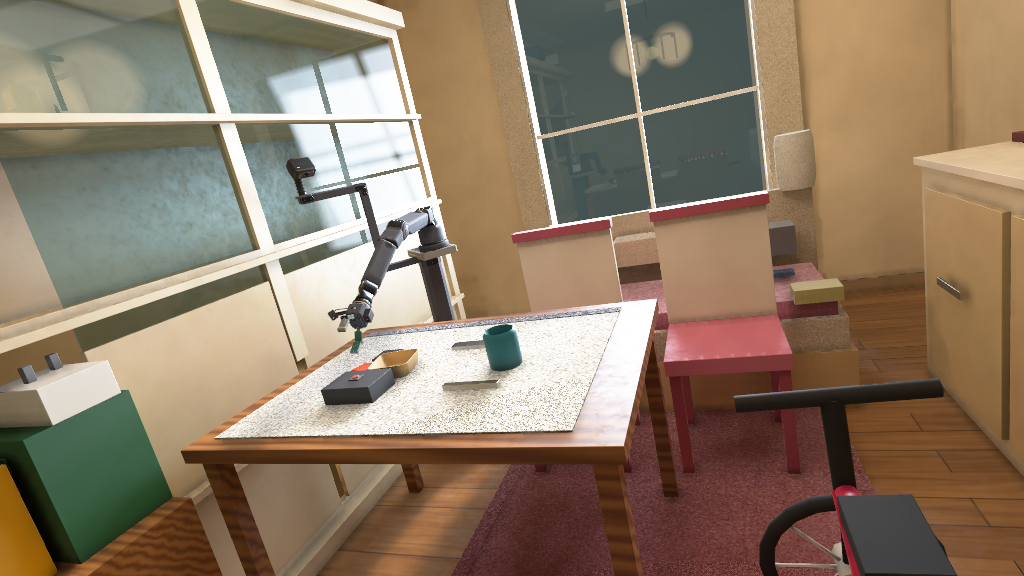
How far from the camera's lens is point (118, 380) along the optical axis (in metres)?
1.46

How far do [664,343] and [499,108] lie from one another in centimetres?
217.4

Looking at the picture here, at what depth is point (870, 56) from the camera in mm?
3101

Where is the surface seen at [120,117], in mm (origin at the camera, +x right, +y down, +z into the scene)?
(-1097, -478, 1507)

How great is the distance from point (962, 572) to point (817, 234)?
7.973 feet

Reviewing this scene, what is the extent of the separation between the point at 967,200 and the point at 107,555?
2684mm

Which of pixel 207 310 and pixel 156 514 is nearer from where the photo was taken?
pixel 156 514

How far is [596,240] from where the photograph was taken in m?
2.29

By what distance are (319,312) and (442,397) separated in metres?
1.05

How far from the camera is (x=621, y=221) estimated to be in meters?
3.08

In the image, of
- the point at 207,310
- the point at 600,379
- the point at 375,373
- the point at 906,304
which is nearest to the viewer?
the point at 600,379

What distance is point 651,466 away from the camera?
213.9cm

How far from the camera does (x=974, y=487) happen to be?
170.0cm

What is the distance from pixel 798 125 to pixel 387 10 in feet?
8.14

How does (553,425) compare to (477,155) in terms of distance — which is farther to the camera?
(477,155)

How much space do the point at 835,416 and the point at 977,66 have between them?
2763 millimetres

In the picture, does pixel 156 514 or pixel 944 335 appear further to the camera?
pixel 944 335

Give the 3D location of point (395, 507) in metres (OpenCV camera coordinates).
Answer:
(-0.490, 0.923, 2.261)

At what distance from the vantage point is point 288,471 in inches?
77.50

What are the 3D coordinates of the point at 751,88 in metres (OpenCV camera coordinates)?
(1.468, -1.223, 3.296)

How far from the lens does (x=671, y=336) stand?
2.16 meters

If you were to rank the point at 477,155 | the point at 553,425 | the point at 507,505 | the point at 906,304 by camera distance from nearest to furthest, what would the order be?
the point at 553,425, the point at 507,505, the point at 906,304, the point at 477,155

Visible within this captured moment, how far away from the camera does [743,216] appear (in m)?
2.08
